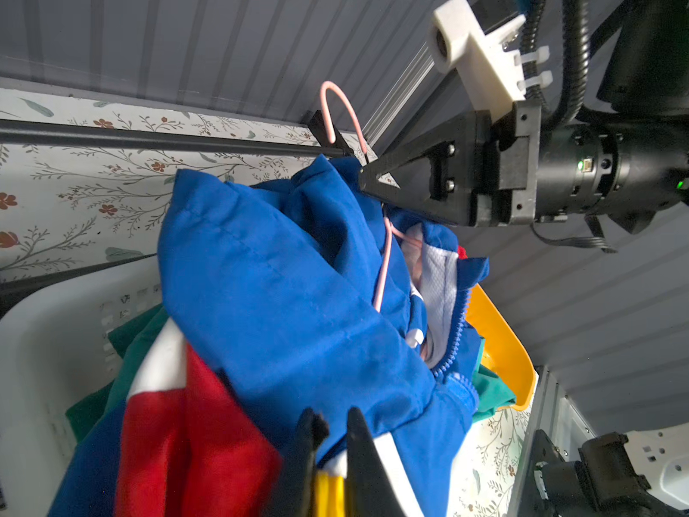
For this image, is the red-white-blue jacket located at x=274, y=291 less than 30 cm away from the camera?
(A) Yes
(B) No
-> (A)
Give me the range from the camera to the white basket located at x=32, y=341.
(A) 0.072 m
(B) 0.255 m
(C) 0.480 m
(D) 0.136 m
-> (D)
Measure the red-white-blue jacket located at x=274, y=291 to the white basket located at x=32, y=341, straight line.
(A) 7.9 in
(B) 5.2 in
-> (B)
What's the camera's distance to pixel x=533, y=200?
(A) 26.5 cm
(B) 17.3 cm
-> (B)
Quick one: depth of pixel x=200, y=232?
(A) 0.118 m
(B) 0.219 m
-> (A)
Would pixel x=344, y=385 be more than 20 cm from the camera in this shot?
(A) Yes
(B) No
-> (B)
